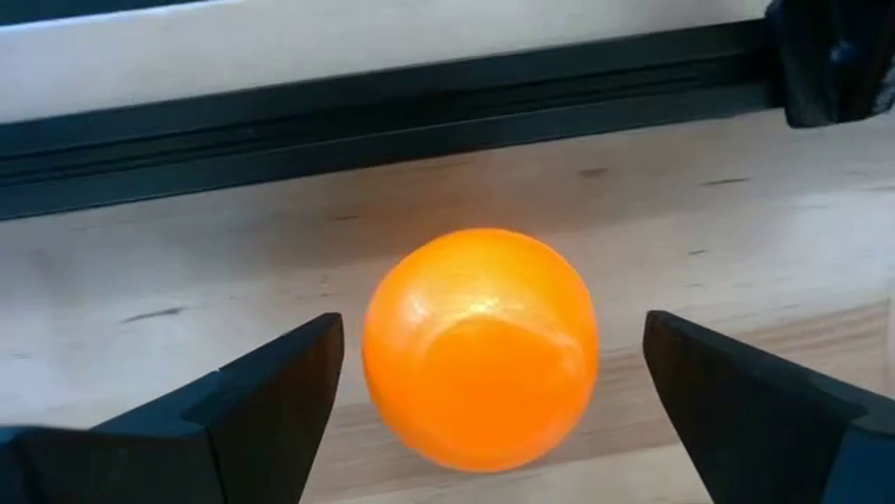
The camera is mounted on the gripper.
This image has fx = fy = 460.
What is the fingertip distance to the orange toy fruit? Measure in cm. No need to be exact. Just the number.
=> 3
